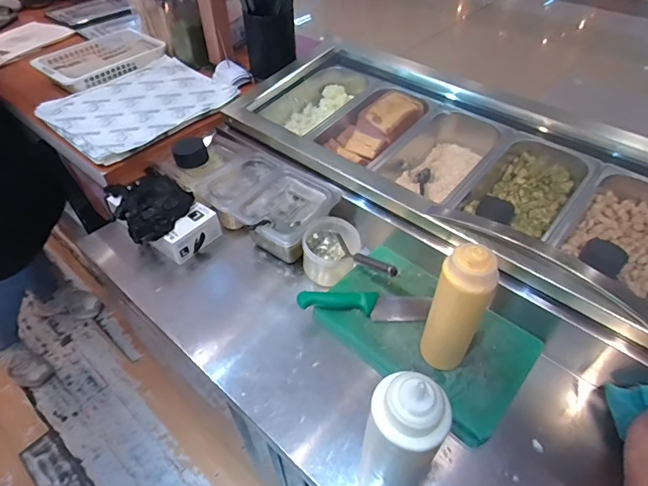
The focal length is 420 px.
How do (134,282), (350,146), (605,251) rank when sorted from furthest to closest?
(350,146) → (134,282) → (605,251)

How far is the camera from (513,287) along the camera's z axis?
663 mm

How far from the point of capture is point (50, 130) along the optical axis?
96.1 centimetres

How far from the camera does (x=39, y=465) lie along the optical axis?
1339 mm

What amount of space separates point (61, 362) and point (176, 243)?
3.778 feet

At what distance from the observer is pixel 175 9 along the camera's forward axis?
1.09 meters

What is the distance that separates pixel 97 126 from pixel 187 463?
41.33 inches

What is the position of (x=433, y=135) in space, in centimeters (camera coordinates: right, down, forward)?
(26.2, -25.8, 100.4)

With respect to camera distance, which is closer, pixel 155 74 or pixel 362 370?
pixel 362 370

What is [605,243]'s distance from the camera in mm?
703

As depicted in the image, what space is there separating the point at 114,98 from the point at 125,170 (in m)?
0.27

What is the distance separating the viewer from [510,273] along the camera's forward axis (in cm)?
65.7

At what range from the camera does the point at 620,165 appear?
796mm

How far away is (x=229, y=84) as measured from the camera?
1.07 metres

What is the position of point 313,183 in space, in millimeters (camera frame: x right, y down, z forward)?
(-21, -120, 843)

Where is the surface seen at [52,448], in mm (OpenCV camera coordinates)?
(-885, 669, 1367)

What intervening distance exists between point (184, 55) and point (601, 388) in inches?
47.84

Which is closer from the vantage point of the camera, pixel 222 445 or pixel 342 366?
pixel 342 366

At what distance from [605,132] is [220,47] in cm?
92.3

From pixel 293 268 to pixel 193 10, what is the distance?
76.1cm

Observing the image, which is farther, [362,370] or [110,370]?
[110,370]

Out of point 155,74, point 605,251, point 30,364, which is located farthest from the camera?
point 30,364

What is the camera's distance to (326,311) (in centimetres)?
71.5
